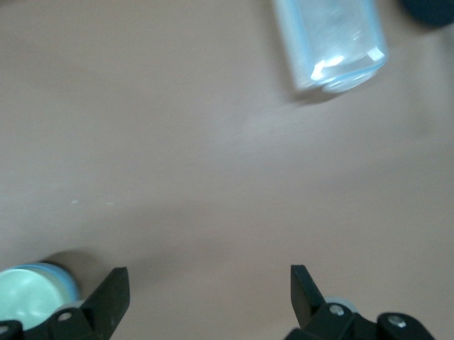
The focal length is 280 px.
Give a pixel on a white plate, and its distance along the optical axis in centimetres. no white plate in this image
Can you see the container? yes
